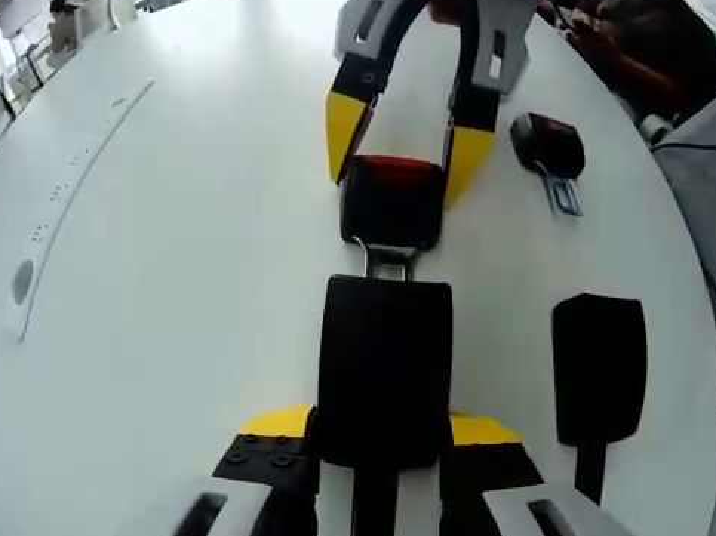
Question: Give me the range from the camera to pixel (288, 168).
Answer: 18.0 centimeters

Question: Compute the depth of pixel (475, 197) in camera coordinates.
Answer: 17.3 centimeters

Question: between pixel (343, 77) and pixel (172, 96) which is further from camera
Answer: pixel (172, 96)

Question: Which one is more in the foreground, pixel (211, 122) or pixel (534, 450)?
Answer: pixel (534, 450)

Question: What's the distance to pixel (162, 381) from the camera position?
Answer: 12.5 centimeters

